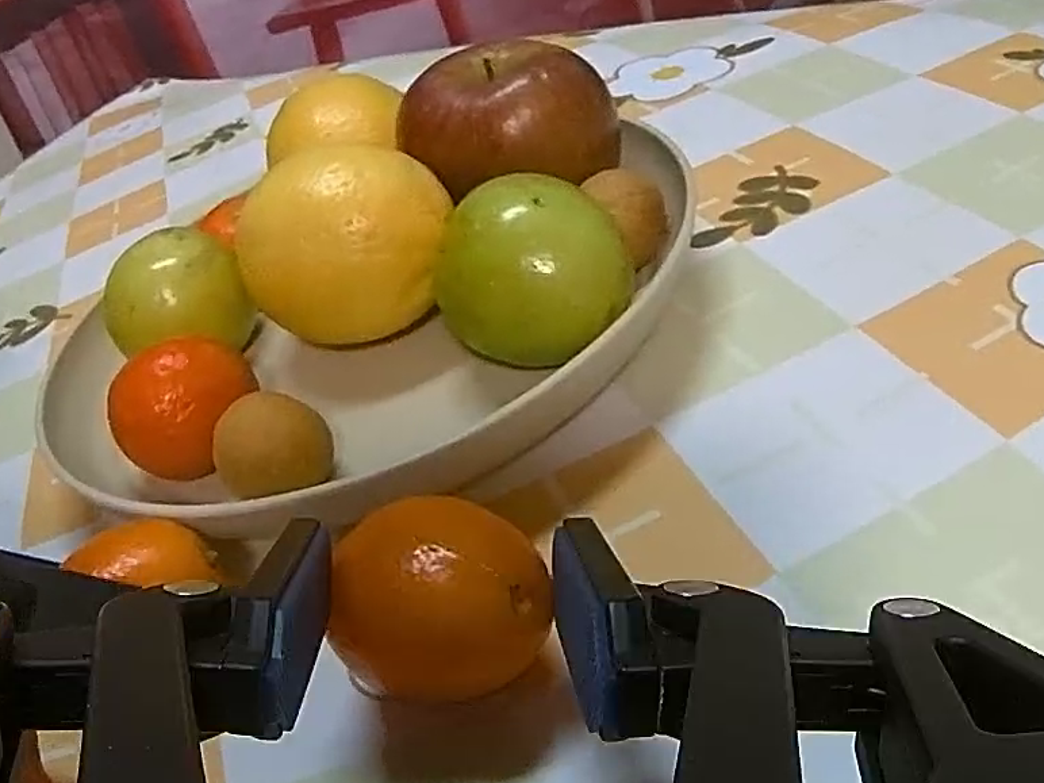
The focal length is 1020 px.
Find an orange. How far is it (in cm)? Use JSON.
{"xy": [442, 602], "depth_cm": 13.6}
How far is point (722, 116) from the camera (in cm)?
35.1
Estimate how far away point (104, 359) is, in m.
0.310
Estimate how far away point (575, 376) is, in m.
0.207
